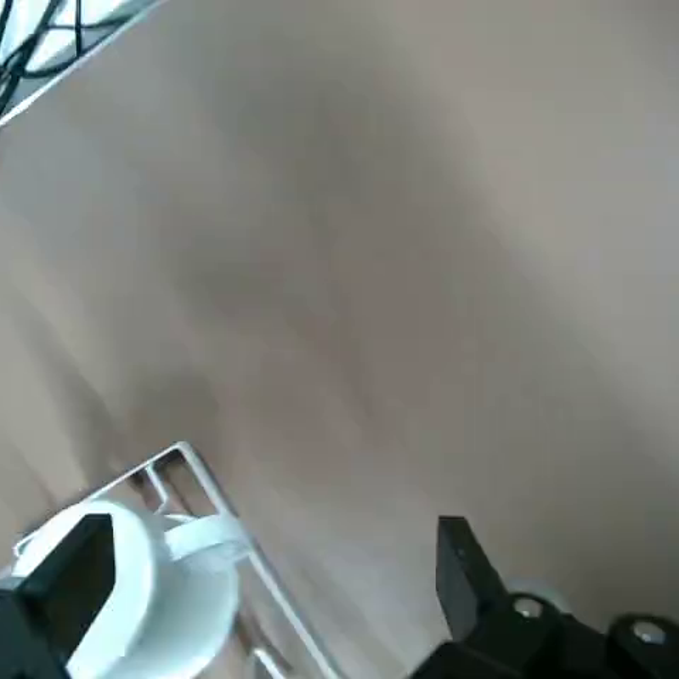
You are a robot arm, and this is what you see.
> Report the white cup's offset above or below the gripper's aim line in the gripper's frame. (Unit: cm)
down 3.8
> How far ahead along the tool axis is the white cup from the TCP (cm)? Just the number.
5.1
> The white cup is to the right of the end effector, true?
Nope
